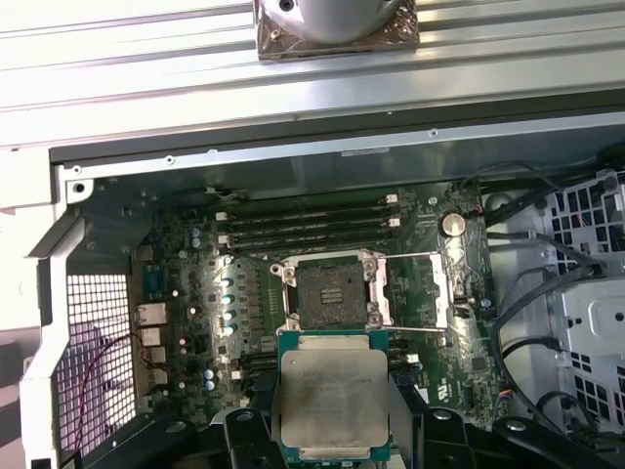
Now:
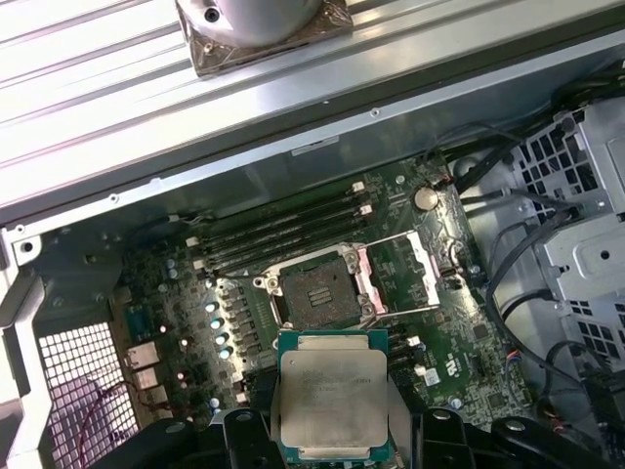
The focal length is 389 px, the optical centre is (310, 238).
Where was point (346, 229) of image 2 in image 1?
[370, 236]
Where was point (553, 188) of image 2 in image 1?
[580, 241]
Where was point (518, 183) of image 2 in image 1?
[545, 229]
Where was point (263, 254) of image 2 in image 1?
[285, 243]
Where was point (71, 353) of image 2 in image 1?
[90, 296]
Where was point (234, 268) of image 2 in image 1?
[255, 250]
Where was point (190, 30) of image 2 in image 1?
[262, 14]
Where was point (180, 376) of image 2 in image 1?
[181, 342]
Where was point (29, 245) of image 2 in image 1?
[81, 187]
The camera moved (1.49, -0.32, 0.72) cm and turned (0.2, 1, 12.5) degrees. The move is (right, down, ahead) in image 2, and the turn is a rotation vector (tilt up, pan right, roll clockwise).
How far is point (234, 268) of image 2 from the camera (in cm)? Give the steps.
Same point in image 1: (255, 250)
Lens distortion: small
Corrected for the turn = (255, 250) rotated by (-0.2, -1, -12.5) degrees = (252, 264)
Disparity in x = 252 − 234 = 18 px
Pixels from centre = 252 − 310 = -58 px
Depth = (focal length × move right − pixels from centre × move ahead) ÷ disparity = (389 × 1.49 − (-58) × 0.72) ÷ 18 = (579.61 − (-41.76)) ÷ 18 = 621.37 ÷ 18 = 34.5 cm
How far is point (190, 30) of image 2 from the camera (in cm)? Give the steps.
Same point in image 1: (262, 14)
Lens distortion: small
Corrected for the turn = (262, 14) rotated by (-0.2, -1, -12.5) degrees = (208, 31)
Disparity in x = 208 − 190 = 18 px
Pixels from centre = 208 − 310 = -102 px
Depth = (focal length × move right − pixels from centre × move ahead) ÷ disparity = (389 × 1.49 − (-102) × 0.72) ÷ 18 = (579.61 − (-73.44)) ÷ 18 = 653.05 ÷ 18 = 36.3 cm
